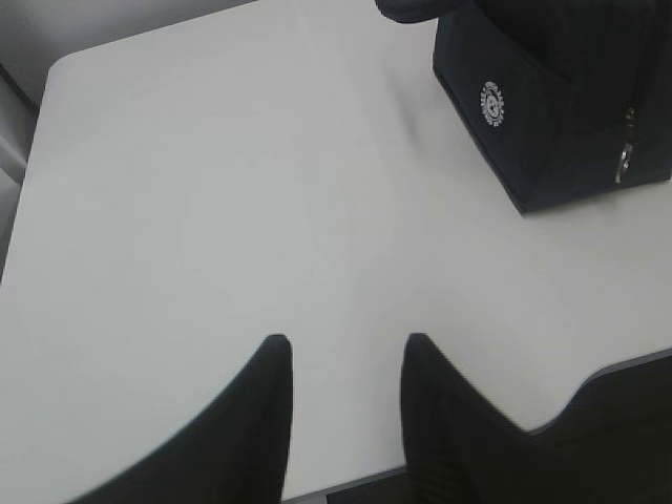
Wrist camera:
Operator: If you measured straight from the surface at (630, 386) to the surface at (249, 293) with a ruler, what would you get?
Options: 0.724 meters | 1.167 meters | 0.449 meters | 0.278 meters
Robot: 0.278 meters
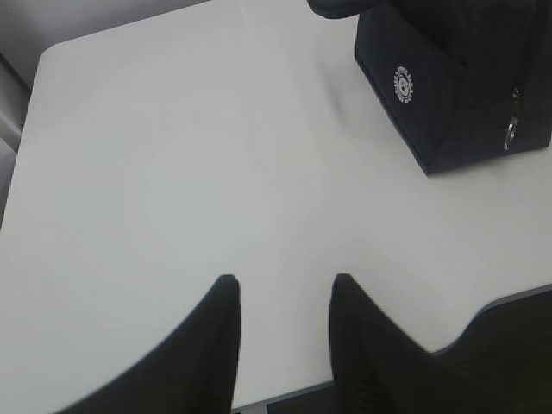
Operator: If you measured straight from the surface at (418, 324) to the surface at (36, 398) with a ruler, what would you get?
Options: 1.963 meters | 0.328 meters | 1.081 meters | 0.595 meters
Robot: 0.328 meters
